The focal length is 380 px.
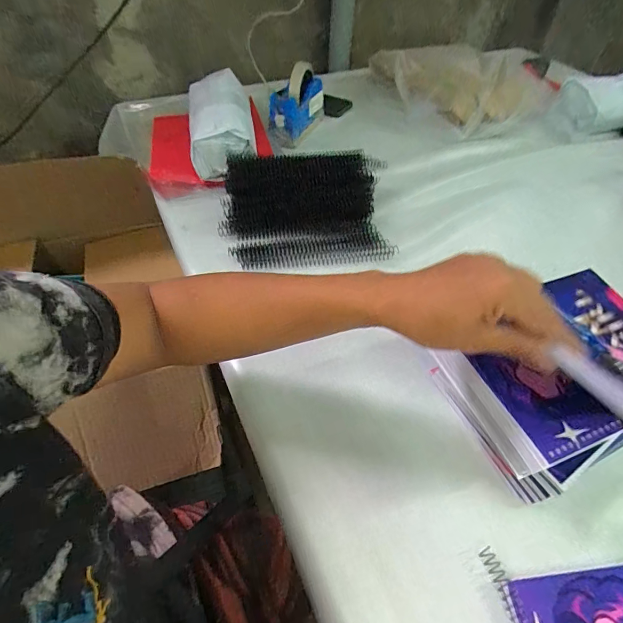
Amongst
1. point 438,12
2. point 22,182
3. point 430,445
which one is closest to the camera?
point 430,445

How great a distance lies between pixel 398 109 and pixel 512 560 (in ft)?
2.797

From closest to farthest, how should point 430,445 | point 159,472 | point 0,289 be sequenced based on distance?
point 0,289 < point 430,445 < point 159,472

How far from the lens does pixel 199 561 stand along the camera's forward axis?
0.385 metres

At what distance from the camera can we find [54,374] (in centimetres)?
22.7

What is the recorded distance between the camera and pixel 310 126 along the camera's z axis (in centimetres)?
77.1

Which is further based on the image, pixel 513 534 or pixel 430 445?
pixel 430 445

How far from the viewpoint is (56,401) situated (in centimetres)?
24.1

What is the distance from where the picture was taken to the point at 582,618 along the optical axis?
0.285 metres

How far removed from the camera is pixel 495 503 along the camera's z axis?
1.119 feet

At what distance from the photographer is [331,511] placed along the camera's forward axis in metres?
0.333

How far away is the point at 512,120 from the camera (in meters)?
0.783

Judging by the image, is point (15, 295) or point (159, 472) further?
point (159, 472)

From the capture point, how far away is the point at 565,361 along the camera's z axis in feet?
0.807

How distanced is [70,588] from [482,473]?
33.6 centimetres

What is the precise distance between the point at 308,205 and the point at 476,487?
1.405 ft

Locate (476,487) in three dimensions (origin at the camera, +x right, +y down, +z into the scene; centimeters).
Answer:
(15.3, 16.4, 35.0)

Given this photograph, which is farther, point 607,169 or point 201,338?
point 607,169

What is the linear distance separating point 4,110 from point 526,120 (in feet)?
3.541

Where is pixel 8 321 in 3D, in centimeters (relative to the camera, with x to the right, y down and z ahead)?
(-16.1, 0.5, 20.0)

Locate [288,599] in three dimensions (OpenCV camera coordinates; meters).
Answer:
(-0.027, 0.330, 0.432)

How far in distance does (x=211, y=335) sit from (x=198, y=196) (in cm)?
39.7

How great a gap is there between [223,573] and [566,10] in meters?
1.800
